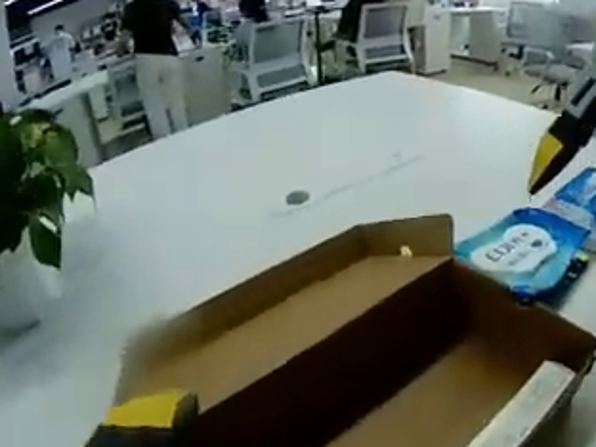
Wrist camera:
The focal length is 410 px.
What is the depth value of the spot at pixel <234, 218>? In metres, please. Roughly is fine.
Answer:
about 0.64 m
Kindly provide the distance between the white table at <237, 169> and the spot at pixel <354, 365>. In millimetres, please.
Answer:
about 555 mm
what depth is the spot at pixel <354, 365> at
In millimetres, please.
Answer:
about 316 mm
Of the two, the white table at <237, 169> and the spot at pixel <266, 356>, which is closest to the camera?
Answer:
the spot at pixel <266, 356>
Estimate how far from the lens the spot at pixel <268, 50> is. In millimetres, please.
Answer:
about 2589 mm
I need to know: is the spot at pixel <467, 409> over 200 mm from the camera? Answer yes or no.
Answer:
yes
